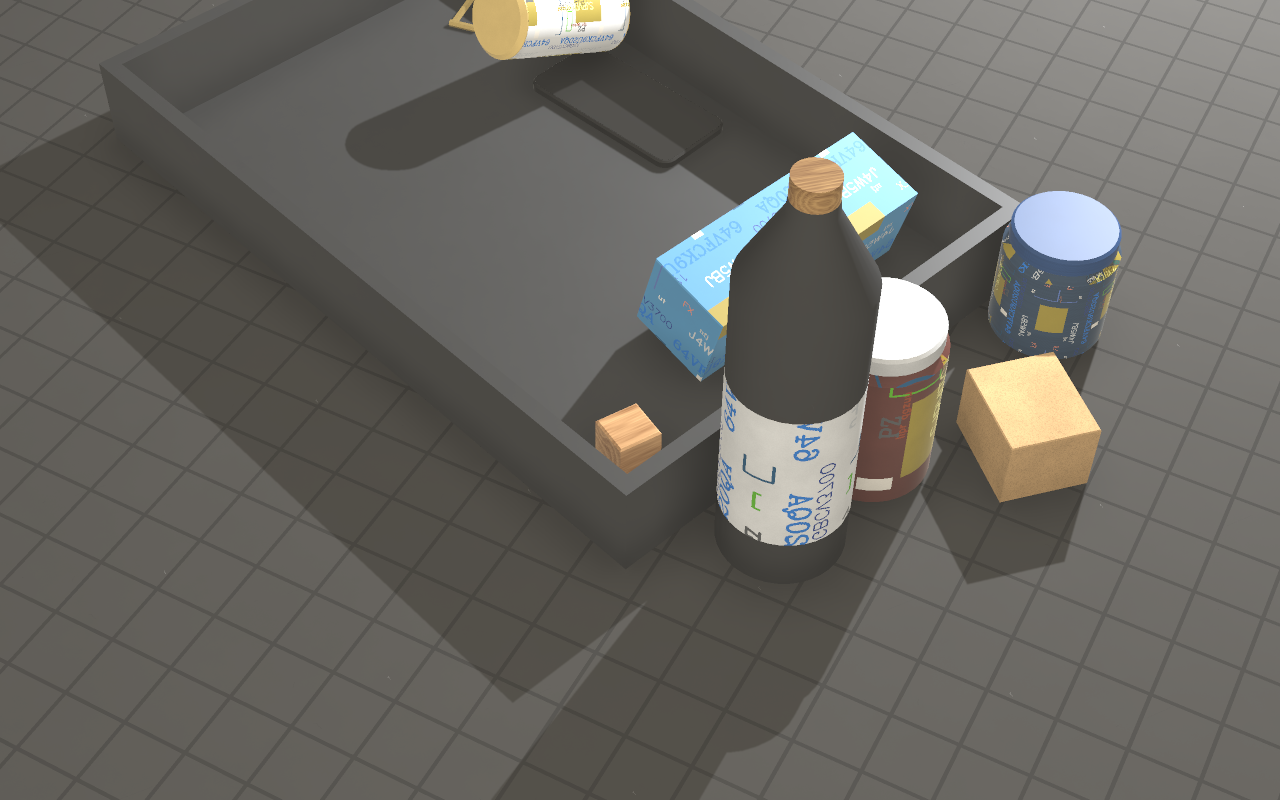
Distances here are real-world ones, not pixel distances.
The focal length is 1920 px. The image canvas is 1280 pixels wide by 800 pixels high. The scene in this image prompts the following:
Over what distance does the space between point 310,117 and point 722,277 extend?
427 mm

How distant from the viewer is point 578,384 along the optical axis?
1367 mm

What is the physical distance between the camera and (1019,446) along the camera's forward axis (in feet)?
4.141

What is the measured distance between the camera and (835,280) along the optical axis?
1.074 meters

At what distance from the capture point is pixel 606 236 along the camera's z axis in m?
1.473

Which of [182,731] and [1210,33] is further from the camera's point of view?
[1210,33]

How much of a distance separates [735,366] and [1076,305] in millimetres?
330

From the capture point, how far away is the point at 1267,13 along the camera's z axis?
1685 millimetres

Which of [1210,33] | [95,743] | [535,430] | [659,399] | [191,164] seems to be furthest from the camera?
[1210,33]

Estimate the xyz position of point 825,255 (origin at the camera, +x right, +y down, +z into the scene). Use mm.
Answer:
(103, -80, 1067)

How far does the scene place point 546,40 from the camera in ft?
5.017

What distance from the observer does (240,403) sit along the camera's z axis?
1.355m

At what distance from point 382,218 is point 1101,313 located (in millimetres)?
547

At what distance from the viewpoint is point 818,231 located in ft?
3.485

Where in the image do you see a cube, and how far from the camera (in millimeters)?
(627,438), 1289 millimeters

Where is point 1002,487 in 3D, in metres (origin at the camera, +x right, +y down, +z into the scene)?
(0.244, 0.059, 1.290)

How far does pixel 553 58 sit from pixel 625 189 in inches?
7.03

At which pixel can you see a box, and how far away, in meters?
(1027,426), 1.274 meters

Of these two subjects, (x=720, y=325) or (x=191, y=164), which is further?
(x=191, y=164)
